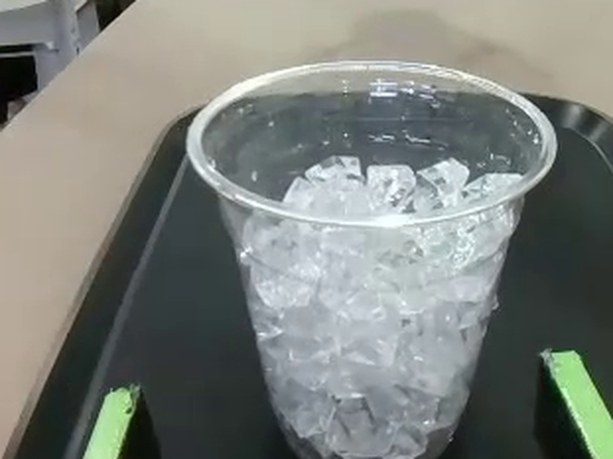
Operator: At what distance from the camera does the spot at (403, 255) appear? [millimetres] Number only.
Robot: 161
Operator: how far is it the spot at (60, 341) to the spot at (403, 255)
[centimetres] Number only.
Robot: 15
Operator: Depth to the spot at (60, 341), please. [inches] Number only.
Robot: 10
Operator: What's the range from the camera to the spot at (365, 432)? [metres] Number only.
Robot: 0.20
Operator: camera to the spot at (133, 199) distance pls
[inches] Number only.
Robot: 13
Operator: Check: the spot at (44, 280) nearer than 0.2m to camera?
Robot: No.
